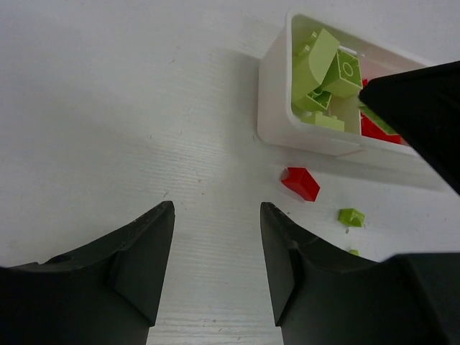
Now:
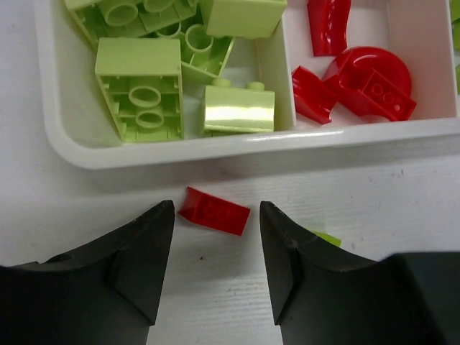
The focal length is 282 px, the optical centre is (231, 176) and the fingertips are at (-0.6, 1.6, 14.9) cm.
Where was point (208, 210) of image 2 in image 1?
[305, 180]
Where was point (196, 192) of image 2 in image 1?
[300, 169]
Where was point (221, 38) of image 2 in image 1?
[325, 91]
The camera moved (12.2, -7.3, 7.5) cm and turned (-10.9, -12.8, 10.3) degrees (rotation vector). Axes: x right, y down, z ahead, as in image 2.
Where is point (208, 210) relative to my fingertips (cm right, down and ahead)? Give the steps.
Same point in image 1: (305, 180)
Lens distortion: small
Corrected for the turn = (305, 180) rotated by (10.9, 12.8, -10.3) degrees = (374, 103)
Parallax in x = 374 - 208 = 166 px
Pixels from centre = 374 - 231 = 143 px
Depth = (focal length · move right - pixels from centre · move ahead) / parallax = (282 · 12.2 - 143 · 7.5) / 166 = (3440.4 - 1072.5) / 166 = 2367.9 / 166 = 14.3 cm
Right of the camera = (x - centre x) · depth / focal length = (208 - 231) · 14.3 / 282 = -1.2 cm
Down from the camera = (y - centre y) · depth / focal length = (210 - 176) · 14.3 / 282 = 1.7 cm
From the fingertips = (right, down, depth) - fingertips = (-1.2, 1.7, 14.3) - (-0.6, 1.6, 14.9) = (-0.6, 0.1, -0.6) cm
Between the fingers? yes
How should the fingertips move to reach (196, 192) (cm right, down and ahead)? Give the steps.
Same point in image 1: (300, 169)
Lens distortion: small
Corrected for the turn = (300, 169) rotated by (10.9, 12.8, -10.3) degrees = (367, 91)
Parallax in x = 367 - 196 = 171 px
Pixels from centre = 367 - 231 = 136 px
Depth = (focal length · move right - pixels from centre · move ahead) / parallax = (282 · 12.2 - 136 · 7.5) / 171 = (3440.4 - 1020) / 171 = 2420.4 / 171 = 14.2 cm
Right of the camera = (x - centre x) · depth / focal length = (196 - 231) · 14.2 / 282 = -1.8 cm
Down from the camera = (y - centre y) · depth / focal length = (192 - 176) · 14.2 / 282 = 0.8 cm
From the fingertips = (right, down, depth) - fingertips = (-1.8, 0.8, 14.2) - (-0.6, 1.6, 14.9) = (-1.2, -0.8, -0.7) cm
Between the fingers? maybe
